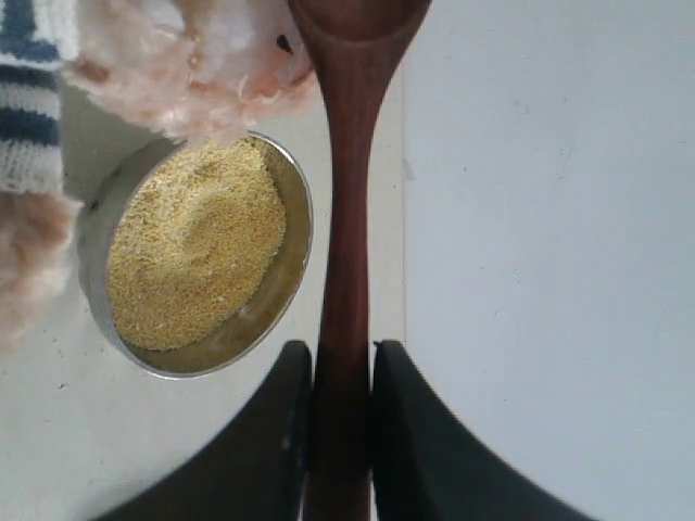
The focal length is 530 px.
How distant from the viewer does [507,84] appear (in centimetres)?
43.5

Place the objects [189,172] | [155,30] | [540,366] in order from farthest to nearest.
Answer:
[540,366] > [189,172] > [155,30]

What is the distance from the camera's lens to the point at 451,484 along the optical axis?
67mm

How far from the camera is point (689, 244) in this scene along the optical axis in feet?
1.300

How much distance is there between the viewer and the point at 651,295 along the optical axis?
426mm

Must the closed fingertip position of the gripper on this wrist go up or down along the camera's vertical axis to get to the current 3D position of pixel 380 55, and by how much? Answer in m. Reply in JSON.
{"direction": "up", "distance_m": 0.070}

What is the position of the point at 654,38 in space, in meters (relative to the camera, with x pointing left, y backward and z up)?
(-0.206, -0.361, 0.133)

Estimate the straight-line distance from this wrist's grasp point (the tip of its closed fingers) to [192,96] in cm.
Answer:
9.3

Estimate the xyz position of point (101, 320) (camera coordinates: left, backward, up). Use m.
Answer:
(0.112, -0.247, -0.038)

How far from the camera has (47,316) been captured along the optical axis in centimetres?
28.7

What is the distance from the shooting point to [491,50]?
0.433 metres

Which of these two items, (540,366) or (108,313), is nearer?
(108,313)

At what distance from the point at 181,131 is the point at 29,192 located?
0.170 feet

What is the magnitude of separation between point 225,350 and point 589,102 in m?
0.314

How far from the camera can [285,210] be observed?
13.41 inches

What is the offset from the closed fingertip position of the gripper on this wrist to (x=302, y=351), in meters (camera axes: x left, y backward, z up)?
(0.008, 0.012, 0.009)

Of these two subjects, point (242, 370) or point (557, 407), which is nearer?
point (242, 370)

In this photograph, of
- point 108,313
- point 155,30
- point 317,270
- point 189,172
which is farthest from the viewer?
point 317,270

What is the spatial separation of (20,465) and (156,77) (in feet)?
0.847

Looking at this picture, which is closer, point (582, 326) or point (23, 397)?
point (23, 397)

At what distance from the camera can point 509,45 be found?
42.2cm

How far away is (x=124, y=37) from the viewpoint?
0.132 meters

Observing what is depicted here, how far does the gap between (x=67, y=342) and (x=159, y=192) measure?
4.25 inches

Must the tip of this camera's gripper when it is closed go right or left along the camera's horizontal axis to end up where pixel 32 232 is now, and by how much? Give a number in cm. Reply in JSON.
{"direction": "left", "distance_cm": 7.8}

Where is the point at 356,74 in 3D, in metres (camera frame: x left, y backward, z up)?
(-0.002, -0.113, 0.034)

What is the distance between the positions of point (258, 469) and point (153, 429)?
332mm

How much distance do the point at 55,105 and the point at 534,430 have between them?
1.758ft
